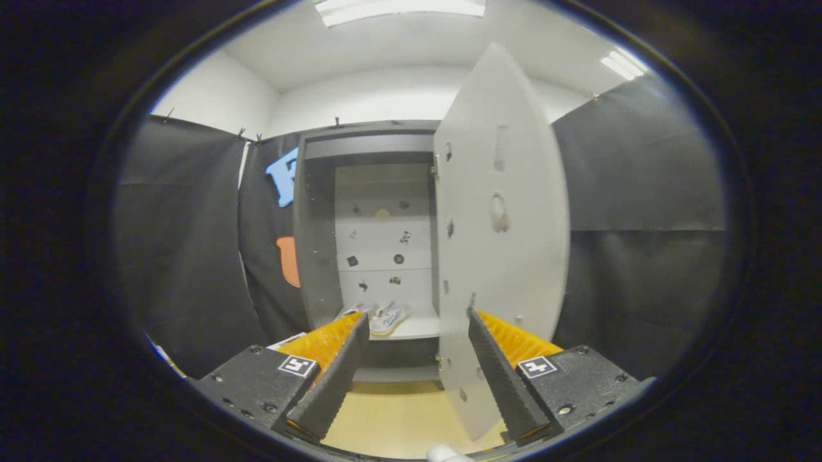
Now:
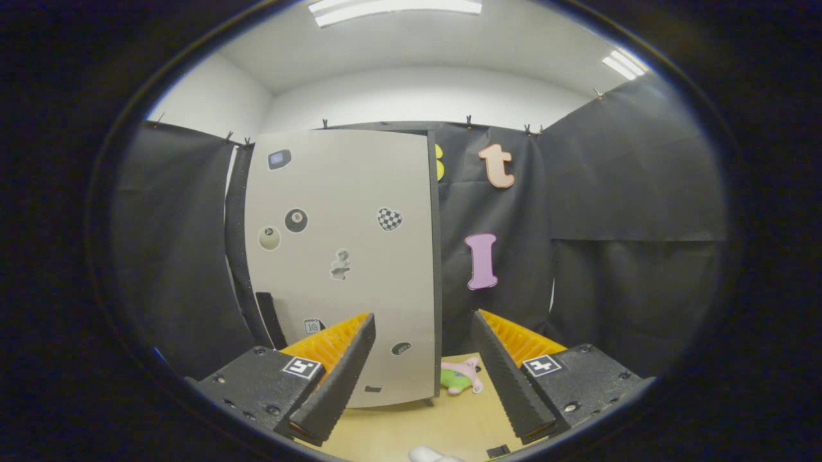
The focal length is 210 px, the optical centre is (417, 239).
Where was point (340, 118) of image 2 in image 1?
[349, 116]
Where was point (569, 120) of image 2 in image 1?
[566, 120]
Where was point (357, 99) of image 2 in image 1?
[363, 99]
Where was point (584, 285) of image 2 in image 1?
[582, 274]
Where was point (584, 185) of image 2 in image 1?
[580, 180]
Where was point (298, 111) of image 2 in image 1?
[306, 111]
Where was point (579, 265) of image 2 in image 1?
[577, 255]
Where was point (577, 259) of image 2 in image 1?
[575, 250]
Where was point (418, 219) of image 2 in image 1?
moved
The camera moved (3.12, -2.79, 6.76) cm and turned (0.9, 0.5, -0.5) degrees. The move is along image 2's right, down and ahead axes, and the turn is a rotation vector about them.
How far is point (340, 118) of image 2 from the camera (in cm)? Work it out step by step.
Same point in image 1: (349, 116)
Lens distortion: too large to triangulate
Estimated depth ≈ 108.8 cm
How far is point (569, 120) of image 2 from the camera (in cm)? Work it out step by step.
Same point in image 1: (566, 120)
Lens distortion: too large to triangulate
Estimated depth ≈ 68.1 cm
